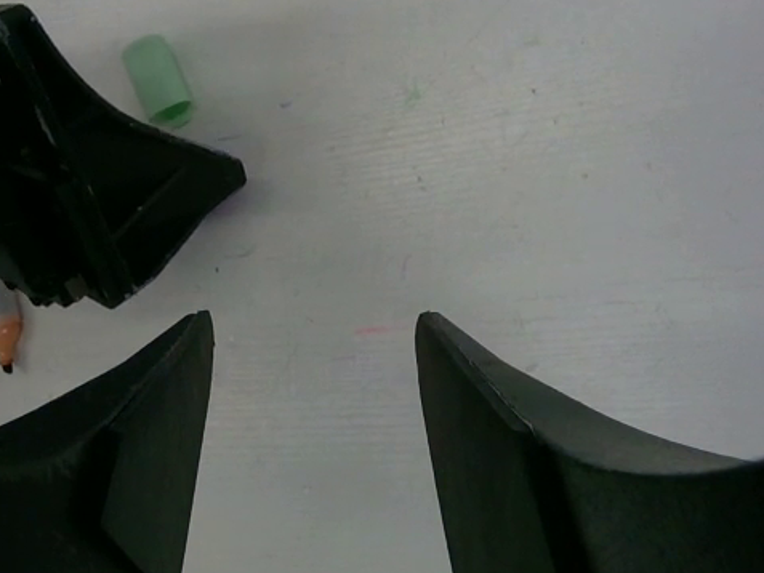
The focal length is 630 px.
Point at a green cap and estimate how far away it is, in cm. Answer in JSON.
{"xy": [154, 72], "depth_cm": 30.6}
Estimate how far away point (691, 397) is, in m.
0.275
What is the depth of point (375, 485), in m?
0.300
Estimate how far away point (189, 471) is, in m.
0.120
